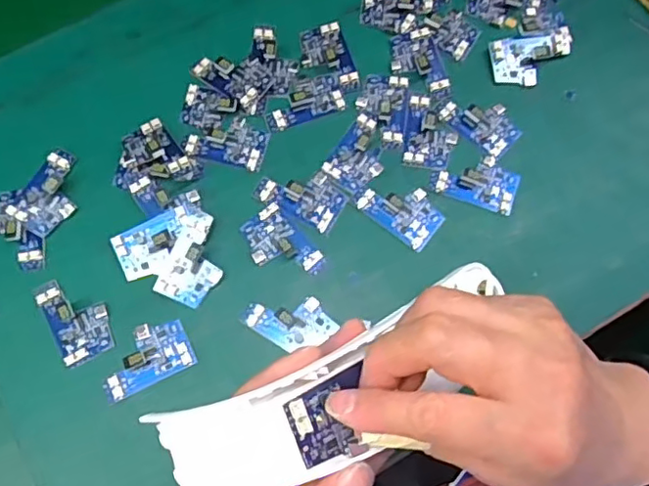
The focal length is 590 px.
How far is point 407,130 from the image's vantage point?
0.424 metres

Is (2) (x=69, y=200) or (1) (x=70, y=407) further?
(2) (x=69, y=200)

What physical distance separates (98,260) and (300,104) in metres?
0.178

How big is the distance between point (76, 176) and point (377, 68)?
22.9 cm

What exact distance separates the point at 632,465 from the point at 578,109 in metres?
0.270

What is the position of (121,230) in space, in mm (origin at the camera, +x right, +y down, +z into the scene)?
(-138, -9, 402)

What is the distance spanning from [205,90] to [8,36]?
0.199 meters

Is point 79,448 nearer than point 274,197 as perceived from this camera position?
Yes

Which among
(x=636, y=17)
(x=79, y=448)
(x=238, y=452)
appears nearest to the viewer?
(x=238, y=452)

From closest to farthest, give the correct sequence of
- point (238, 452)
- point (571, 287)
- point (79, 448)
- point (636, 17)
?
1. point (238, 452)
2. point (79, 448)
3. point (571, 287)
4. point (636, 17)

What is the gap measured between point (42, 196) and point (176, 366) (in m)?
0.150

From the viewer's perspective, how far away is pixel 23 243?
1.294 ft

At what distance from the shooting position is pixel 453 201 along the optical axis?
16.06 inches

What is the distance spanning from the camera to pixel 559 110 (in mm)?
432

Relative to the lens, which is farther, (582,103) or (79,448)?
(582,103)

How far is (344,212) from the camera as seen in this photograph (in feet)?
1.328

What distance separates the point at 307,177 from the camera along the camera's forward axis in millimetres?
410

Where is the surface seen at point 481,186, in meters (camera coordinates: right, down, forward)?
(0.109, -0.039, 0.410)

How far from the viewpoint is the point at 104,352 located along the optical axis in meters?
0.376

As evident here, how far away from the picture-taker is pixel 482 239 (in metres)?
0.402

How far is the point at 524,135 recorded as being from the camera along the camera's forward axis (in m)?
0.422

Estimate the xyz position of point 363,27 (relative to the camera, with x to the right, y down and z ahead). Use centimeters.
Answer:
(3.0, -16.4, 45.1)
